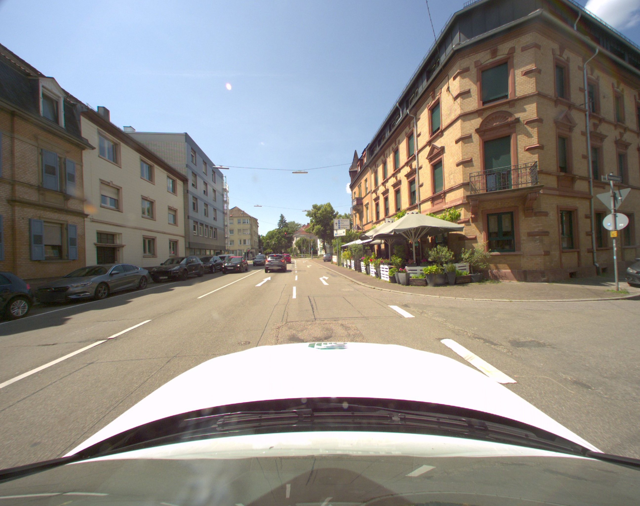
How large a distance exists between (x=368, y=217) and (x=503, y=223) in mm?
17992

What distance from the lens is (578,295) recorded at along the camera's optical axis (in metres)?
7.78

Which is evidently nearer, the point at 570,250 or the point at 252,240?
the point at 570,250

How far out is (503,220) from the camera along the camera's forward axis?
37.9ft

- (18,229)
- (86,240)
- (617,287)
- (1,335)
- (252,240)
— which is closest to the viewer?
(1,335)

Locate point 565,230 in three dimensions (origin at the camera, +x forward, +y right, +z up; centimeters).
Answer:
(1169, 1174, 99)

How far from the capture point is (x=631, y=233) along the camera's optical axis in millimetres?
14064

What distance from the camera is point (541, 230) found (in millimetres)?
10316

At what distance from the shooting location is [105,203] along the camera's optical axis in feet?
53.6

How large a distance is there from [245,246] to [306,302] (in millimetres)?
63666

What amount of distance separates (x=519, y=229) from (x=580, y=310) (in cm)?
577

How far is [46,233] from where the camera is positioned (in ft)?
37.1

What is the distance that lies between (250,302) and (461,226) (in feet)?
32.8

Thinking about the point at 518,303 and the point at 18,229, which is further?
the point at 18,229

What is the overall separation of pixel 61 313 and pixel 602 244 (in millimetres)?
23500

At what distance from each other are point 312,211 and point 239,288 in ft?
137

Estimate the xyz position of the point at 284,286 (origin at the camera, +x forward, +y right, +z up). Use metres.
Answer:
(11.42, -1.89, -1.63)

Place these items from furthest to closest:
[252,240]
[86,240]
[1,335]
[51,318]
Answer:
[252,240] → [86,240] → [51,318] → [1,335]

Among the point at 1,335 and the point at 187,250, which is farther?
the point at 187,250

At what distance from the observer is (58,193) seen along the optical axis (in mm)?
11855

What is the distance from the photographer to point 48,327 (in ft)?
18.2

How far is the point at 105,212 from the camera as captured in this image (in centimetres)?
1484

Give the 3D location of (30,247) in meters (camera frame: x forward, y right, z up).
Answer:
(10.60, -13.02, 0.18)
